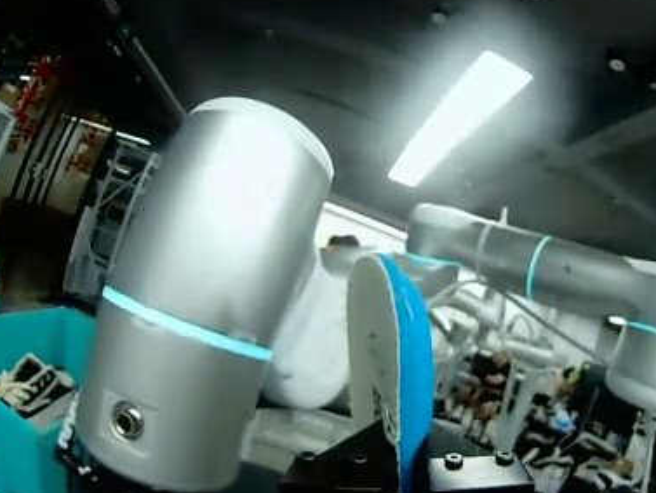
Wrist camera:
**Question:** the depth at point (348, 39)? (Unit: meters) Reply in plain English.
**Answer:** About 2.48 meters.

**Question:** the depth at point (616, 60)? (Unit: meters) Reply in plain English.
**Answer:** About 1.44 meters.

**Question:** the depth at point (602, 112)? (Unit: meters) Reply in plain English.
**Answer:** About 1.81 meters.

